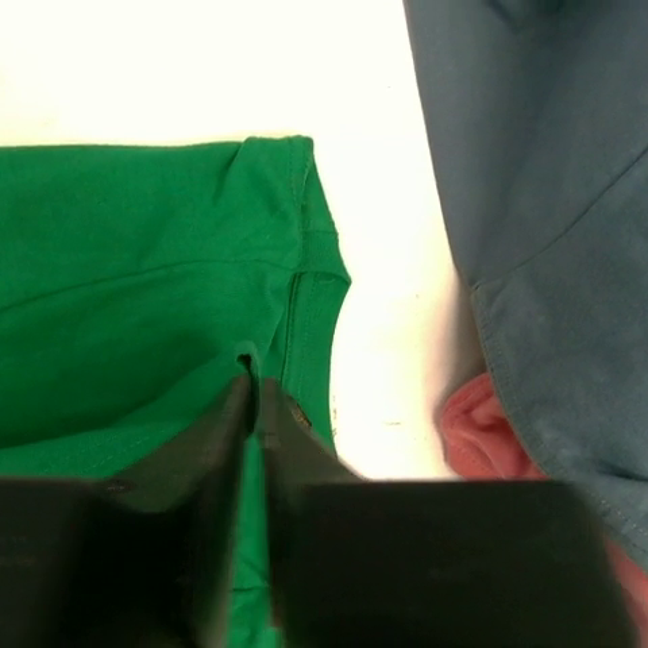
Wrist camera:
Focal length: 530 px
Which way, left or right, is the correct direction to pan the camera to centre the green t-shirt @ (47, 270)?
Left.
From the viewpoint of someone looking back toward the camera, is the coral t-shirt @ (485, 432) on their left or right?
Left.
